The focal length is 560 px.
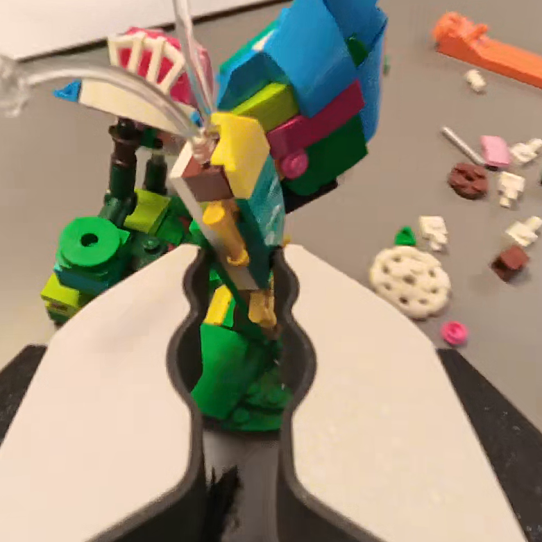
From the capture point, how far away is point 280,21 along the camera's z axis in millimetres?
124

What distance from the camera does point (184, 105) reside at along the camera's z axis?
0.15m

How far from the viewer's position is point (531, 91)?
0.28 meters

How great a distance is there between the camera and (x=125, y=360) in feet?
0.29

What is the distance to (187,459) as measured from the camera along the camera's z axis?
7.3 cm

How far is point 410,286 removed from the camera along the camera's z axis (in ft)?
0.67

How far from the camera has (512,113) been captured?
265 mm

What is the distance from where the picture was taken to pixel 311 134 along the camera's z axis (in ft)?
0.45
